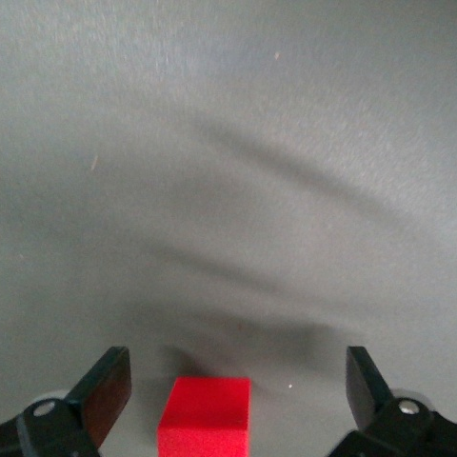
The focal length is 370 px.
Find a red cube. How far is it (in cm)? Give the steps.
Pixel: (205, 416)
Edges: (161, 416), (249, 416)
Size in pixels = 249 − 161 = 88 px
Physical size ≈ 3.5 cm
Distance from the camera = focal length × physical size / size in pixels = 370 × 3.5 / 88 = 14.7 cm
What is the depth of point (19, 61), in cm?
14.9
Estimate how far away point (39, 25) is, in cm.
14.7
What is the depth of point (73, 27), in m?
0.147
